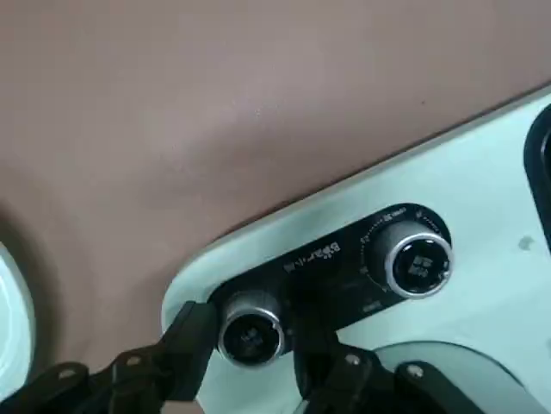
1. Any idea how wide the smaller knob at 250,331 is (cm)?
roughly 2.7 cm
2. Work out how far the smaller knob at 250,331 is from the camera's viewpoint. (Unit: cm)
It's roughly 14.4 cm from the lens.
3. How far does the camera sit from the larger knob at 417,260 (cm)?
Depth: 14.2 cm.
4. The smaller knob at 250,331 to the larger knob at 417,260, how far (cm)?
They're about 7.8 cm apart.
